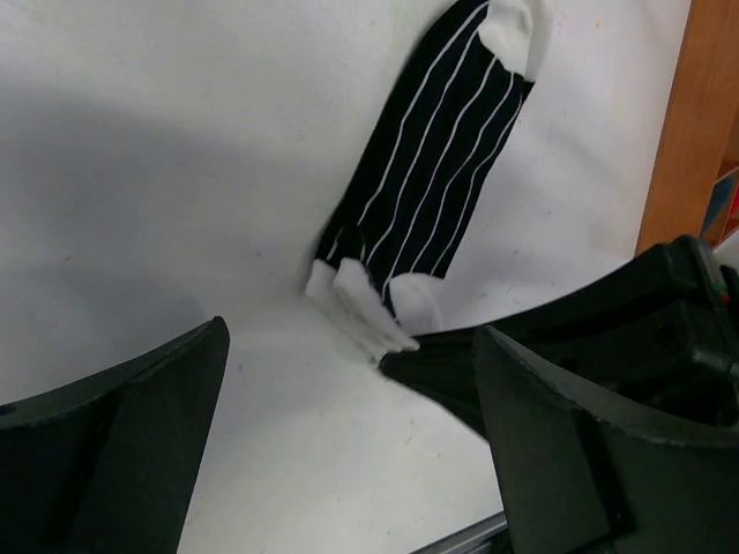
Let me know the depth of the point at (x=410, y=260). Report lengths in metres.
It's about 0.226m away.
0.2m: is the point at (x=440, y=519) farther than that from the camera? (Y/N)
Y
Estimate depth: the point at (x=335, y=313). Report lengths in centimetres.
20.6cm or so.
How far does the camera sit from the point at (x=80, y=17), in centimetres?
Looks like 12.1cm.
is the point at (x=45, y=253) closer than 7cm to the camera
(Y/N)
N
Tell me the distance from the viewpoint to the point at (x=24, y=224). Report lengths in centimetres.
Close to 12.8cm.
